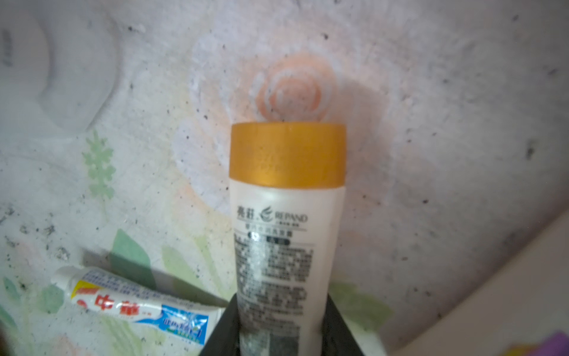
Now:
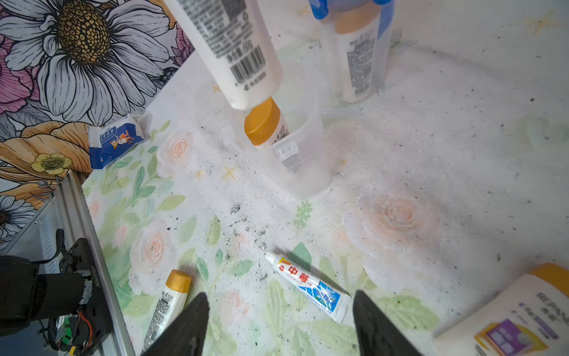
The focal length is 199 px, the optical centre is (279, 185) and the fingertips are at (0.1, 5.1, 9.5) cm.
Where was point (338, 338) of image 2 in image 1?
out of view
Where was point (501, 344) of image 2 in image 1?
out of view
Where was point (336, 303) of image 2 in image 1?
[205, 331]
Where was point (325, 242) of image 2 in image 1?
[160, 218]
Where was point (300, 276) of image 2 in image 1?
[123, 308]
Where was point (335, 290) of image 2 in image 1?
[196, 310]
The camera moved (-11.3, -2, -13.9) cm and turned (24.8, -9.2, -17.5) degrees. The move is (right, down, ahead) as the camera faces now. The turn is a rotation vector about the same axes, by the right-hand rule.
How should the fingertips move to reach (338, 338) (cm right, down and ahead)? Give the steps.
Match in image 1: out of view, so can't triangulate
Estimated depth ≈ 21.2 cm
Right of the camera ≈ 6.3 cm
Down from the camera ≈ 15.1 cm
Offset = (right, down, depth) - fingertips = (6.3, 15.1, 21.2) - (0.1, 5.1, 9.5) = (6.2, 10.0, 11.7) cm
Is that point where the fingertips would close? no
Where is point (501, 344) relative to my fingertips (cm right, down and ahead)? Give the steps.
Match in image 1: out of view, so can't triangulate
Estimated depth ≈ 15.2 cm
Right of the camera ≈ 17.0 cm
Down from the camera ≈ 11.3 cm
Offset = (right, down, depth) - fingertips = (17.0, 11.3, 15.2) - (0.1, 5.1, 9.5) = (16.9, 6.2, 5.7) cm
Is that point where the fingertips would close? no
